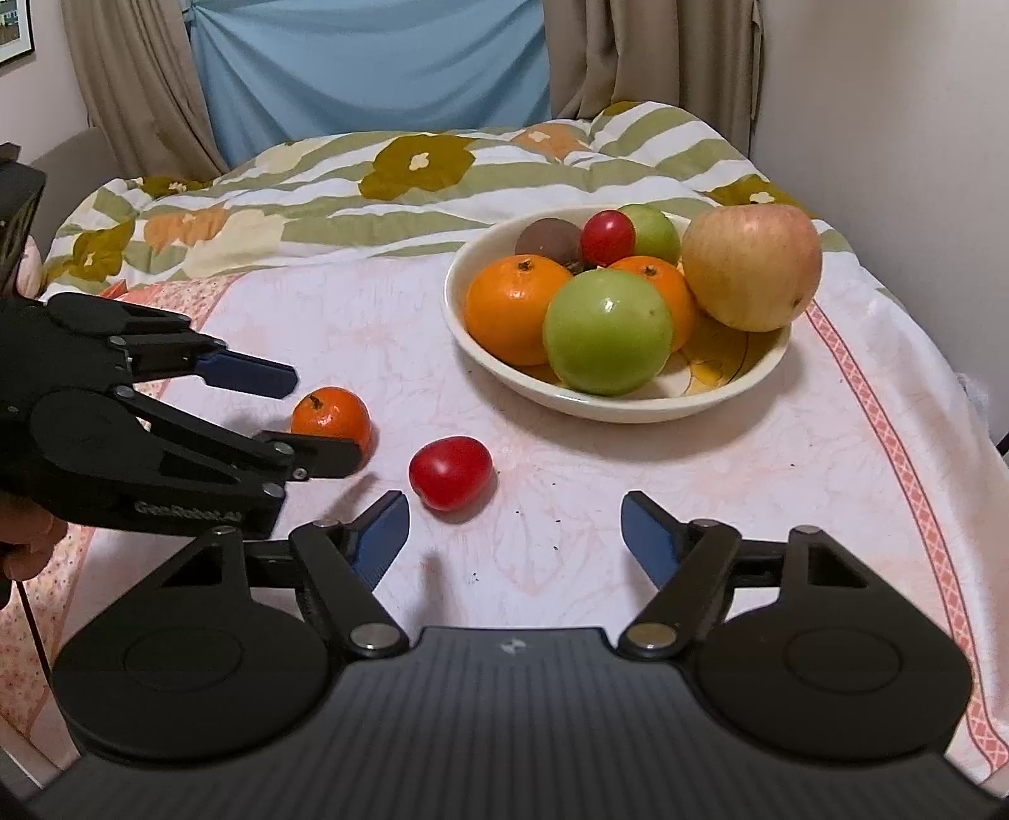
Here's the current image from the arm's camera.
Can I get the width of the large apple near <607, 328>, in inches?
2.1 inches

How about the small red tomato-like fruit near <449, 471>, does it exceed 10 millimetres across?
yes

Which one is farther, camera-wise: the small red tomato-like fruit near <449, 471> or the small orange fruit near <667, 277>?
the small orange fruit

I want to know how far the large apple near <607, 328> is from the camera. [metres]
0.176 metres

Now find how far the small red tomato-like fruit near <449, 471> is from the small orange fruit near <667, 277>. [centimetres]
14.0 centimetres

